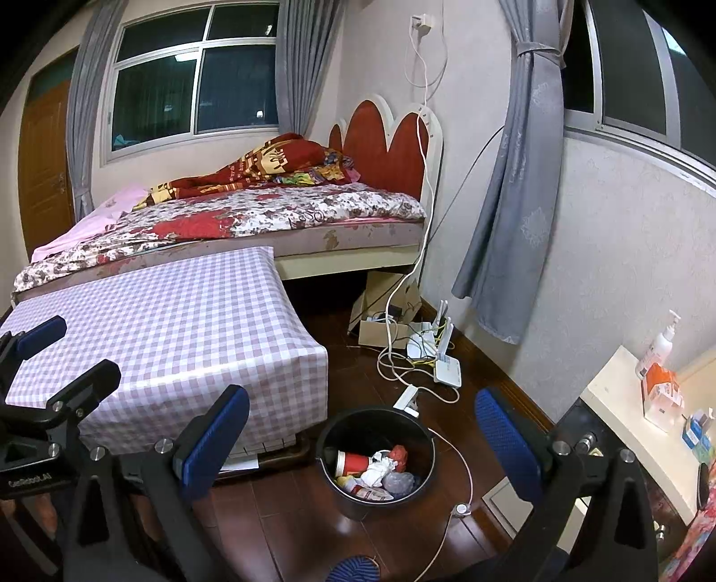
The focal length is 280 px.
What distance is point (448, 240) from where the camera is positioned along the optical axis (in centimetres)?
110.7

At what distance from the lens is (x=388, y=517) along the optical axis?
0.546 meters

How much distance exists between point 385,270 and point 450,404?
66.5cm

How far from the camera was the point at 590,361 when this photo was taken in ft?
1.930

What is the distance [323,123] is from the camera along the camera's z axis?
194.6cm

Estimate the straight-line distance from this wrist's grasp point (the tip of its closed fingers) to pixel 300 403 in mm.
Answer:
406

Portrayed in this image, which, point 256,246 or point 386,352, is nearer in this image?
point 256,246

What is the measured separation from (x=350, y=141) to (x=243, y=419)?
6.430 ft

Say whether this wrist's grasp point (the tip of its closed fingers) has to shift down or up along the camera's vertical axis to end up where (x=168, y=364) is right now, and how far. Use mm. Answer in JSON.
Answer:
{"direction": "down", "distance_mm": 56}

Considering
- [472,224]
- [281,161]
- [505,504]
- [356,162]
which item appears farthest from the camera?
[356,162]

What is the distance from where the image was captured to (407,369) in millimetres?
1026

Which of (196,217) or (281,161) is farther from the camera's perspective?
(281,161)

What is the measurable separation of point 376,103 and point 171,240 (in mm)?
1317

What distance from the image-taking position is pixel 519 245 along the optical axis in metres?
0.609

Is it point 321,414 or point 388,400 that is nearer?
point 321,414

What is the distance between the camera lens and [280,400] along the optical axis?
0.463 metres

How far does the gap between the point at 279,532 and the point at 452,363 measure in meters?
0.840

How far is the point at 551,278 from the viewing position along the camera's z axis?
69.5cm

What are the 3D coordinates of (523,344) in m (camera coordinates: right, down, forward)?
(0.566, 0.125, 0.831)

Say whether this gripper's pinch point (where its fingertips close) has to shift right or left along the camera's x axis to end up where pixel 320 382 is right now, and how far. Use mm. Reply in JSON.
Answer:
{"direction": "left", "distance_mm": 75}

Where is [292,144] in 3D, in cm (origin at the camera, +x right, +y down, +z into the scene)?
(-45.2, -109.6, 156.4)

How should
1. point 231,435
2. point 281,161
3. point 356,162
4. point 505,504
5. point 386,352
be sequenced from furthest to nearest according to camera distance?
point 356,162, point 281,161, point 386,352, point 505,504, point 231,435

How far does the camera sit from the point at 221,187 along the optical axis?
139.7 centimetres

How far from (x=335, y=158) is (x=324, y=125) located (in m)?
0.703

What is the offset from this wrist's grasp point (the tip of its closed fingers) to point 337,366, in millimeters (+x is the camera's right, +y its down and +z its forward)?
(-88, 183, 889)

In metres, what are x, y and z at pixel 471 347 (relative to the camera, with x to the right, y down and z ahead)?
(0.460, 0.161, 1.066)

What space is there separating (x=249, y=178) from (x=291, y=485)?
166.2 centimetres
